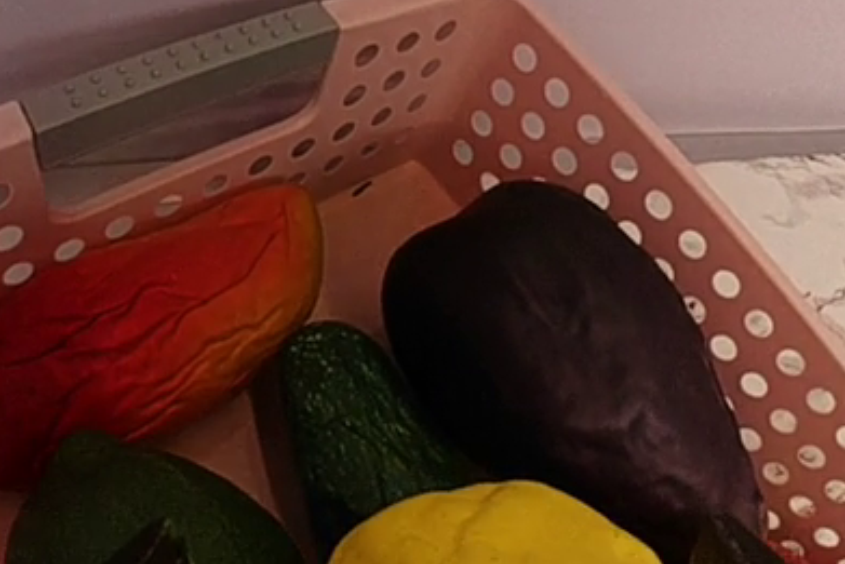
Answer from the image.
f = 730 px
Pick the item nearer the photo's right edge: the eggplant located at (562,340) or the orange-red fruit located at (141,329)? Answer in JSON.
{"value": "the eggplant"}
Looking at this photo, which side of the orange-red fruit located at (141,329) holds the dark green fruit located at (357,426), right or left? Answer in JSON.
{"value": "right"}
Would the horizontal pixel coordinate of the centre be larger than that of the basket located at (811,361)? Answer in JSON.
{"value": "no"}
Would the eggplant located at (562,340) be left of centre in a horizontally flipped copy of this image? Answer in JSON.
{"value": "yes"}
